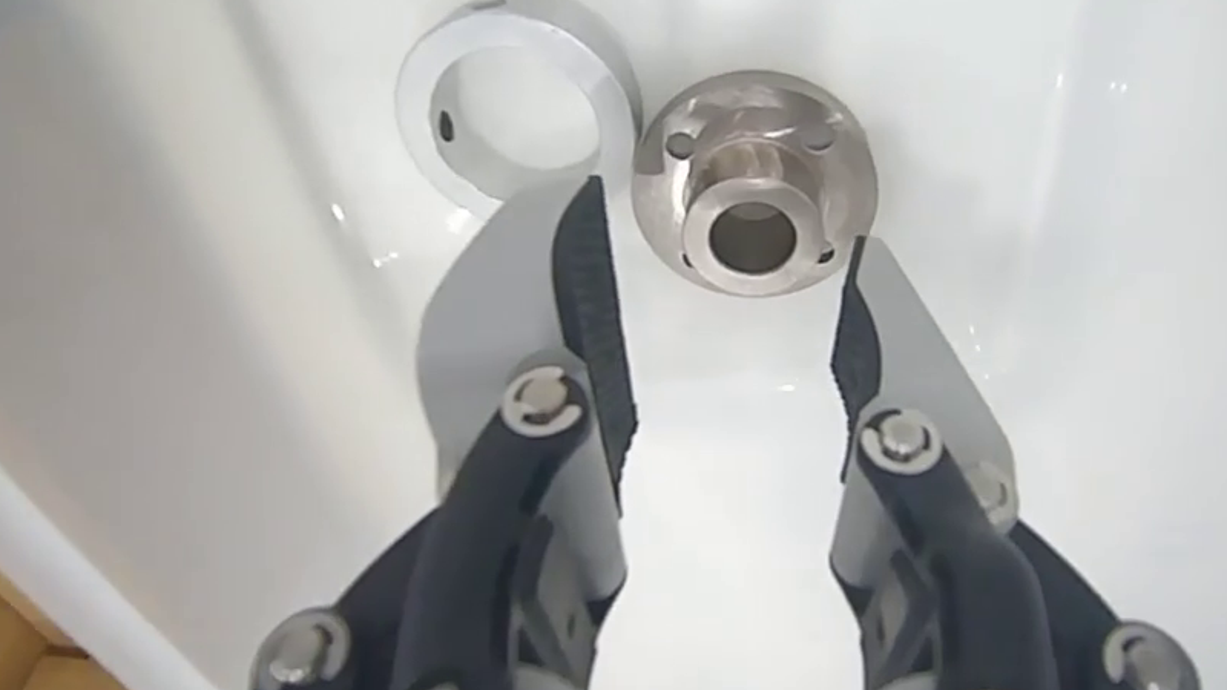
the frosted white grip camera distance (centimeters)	Not visible.
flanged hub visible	YES.
